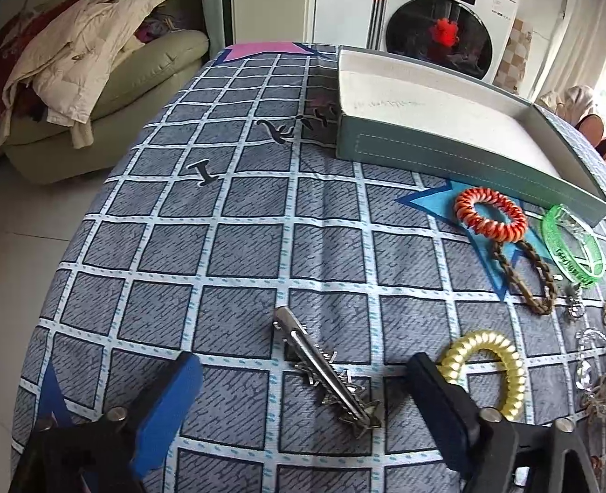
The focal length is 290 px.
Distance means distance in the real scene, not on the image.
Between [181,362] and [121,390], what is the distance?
0.147 feet

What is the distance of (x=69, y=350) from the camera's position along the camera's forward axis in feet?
0.349

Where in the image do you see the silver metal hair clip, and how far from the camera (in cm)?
(327,375), 10.4 cm

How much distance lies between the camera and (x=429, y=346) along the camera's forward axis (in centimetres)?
11.6

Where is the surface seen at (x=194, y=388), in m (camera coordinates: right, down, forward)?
(-0.043, 0.054, 0.097)

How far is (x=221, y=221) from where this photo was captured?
0.521 ft

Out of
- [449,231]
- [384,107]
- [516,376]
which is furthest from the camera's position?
[384,107]

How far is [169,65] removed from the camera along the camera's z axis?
0.637 meters

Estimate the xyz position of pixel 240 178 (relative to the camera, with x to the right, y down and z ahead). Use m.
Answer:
(-0.040, -0.044, 0.180)

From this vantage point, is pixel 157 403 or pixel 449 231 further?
pixel 449 231

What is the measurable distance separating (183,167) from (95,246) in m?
0.084

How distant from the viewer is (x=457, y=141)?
0.532 feet

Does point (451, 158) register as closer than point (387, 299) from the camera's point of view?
No

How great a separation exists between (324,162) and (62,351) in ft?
0.652

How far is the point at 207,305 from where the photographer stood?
12.9 cm

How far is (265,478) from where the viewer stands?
8.3 centimetres

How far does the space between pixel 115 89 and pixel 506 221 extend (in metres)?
0.969

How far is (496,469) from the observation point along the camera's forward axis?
0.132 feet
